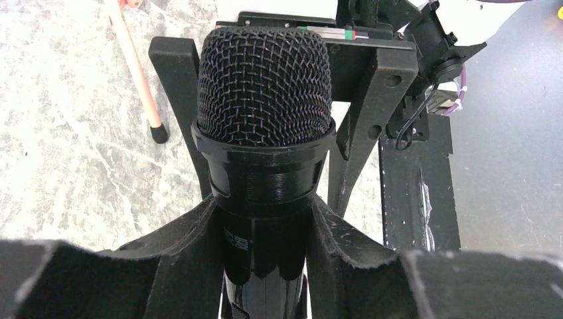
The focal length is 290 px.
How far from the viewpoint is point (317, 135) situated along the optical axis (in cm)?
9.5

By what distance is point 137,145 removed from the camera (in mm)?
394

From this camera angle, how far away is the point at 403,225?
16.45 inches

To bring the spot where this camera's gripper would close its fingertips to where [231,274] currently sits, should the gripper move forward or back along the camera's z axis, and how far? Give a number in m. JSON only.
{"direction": "back", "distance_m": 0.027}

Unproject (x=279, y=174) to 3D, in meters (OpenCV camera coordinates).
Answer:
(-0.001, 0.004, 0.091)

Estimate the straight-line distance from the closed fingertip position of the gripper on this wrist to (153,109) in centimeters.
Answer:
27.8

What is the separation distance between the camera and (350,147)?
0.552 feet

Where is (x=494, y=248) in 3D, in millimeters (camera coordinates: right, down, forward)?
(322, 131, 427)

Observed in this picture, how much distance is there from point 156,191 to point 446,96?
0.487m

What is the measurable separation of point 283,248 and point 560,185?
0.594 metres

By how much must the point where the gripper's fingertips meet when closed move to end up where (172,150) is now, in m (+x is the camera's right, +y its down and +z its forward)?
(-0.144, -0.033, 0.250)

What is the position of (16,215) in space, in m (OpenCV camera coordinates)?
(-0.326, 0.067, 0.349)

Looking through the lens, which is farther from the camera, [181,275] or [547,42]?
[547,42]

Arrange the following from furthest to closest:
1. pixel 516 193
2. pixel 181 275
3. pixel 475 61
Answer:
pixel 475 61
pixel 516 193
pixel 181 275

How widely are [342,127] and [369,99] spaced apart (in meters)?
0.035

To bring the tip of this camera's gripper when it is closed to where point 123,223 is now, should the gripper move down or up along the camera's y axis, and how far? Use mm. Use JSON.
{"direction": "down", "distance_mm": 62}

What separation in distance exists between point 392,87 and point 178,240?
122 mm

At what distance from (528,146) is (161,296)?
0.622 meters

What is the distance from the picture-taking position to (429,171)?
1.461 ft

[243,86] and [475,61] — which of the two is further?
[475,61]

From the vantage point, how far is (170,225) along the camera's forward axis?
3.70 inches

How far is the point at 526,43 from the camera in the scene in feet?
1.810

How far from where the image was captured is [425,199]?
1.416 feet

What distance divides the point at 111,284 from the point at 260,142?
5.1cm

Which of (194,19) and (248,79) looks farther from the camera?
(194,19)

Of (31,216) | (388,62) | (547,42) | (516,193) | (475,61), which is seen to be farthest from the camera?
(547,42)

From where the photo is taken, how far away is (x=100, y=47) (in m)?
0.424
